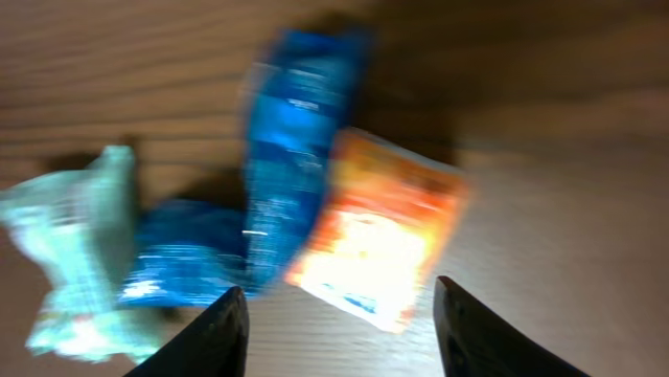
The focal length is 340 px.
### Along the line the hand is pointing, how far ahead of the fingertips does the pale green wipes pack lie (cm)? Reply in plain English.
About 7.6 cm, forward only.

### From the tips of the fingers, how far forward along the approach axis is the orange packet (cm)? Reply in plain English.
4.1 cm ahead.

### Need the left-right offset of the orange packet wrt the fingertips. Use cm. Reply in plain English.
I'd say 1.9 cm to the right.

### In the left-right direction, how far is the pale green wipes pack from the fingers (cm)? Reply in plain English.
My estimate is 13.3 cm to the left.

